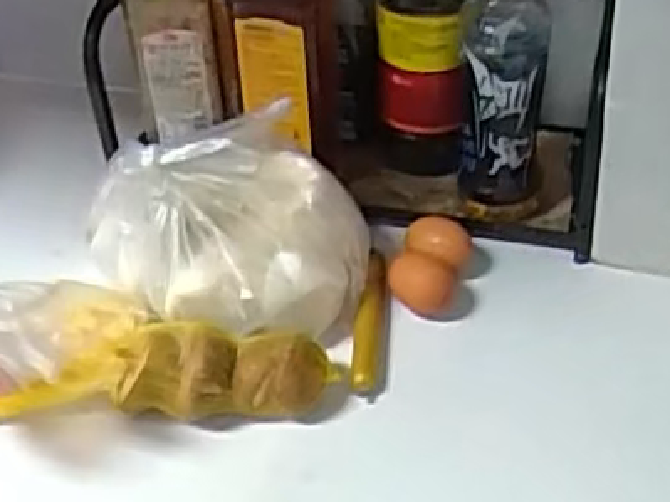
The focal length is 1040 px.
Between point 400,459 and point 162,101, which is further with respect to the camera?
point 162,101

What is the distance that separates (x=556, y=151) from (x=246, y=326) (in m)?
0.325

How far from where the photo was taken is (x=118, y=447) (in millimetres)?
697

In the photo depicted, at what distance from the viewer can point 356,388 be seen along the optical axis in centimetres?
70.4

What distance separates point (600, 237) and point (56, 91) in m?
0.552

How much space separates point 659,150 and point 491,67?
13.7 cm

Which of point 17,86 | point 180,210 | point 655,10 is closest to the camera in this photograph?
point 655,10

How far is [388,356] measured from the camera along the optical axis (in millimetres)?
726

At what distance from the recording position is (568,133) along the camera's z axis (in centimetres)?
88.1

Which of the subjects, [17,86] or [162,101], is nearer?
[162,101]

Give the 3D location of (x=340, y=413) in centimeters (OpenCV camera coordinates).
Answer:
(0.4, 10.8, 69.9)

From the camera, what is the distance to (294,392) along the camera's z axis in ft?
2.227

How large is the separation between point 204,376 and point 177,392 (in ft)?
0.063

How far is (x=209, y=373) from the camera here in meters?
0.672

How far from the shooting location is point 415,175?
0.881 m

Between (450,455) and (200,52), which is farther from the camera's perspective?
(200,52)

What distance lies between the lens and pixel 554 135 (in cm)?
88.2

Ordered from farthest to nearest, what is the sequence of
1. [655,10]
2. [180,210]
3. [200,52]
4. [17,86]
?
[17,86] → [200,52] → [180,210] → [655,10]

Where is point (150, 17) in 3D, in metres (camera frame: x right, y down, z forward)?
(-0.145, -0.184, 0.832)

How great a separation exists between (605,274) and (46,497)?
16.64 inches

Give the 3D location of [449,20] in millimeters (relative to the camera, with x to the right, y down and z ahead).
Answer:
(86, -174, 773)

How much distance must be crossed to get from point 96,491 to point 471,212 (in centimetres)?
34.4

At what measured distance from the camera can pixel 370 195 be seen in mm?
868
